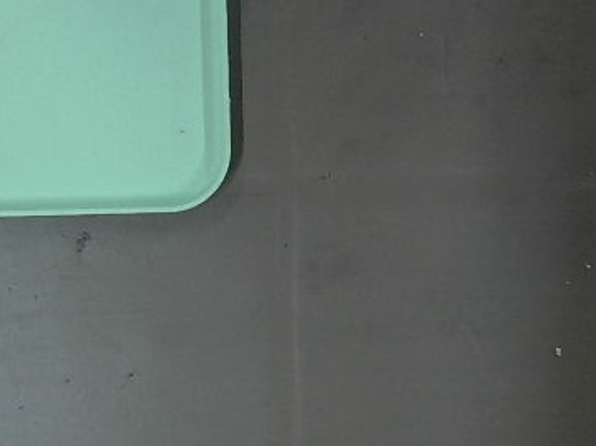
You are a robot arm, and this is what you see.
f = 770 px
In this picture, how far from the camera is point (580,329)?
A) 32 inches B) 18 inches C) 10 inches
B

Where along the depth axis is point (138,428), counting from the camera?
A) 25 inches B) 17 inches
B

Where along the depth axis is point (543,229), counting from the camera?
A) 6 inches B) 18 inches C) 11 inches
B

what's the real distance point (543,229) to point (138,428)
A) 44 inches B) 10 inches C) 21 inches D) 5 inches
B

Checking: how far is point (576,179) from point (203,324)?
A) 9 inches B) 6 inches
A

